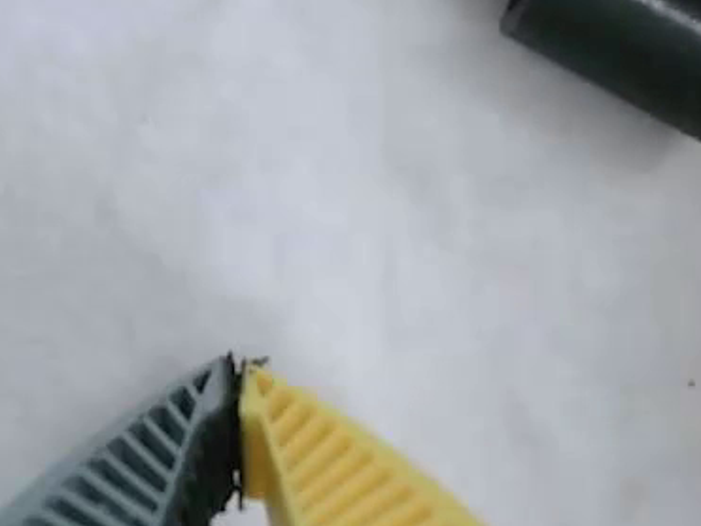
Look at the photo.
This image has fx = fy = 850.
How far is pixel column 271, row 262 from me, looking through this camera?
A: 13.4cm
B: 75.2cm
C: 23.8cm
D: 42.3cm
A
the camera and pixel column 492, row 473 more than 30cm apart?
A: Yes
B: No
B
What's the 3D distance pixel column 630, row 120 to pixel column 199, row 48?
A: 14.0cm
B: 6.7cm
B
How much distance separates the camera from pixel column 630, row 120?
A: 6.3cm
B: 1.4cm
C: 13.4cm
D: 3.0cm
C
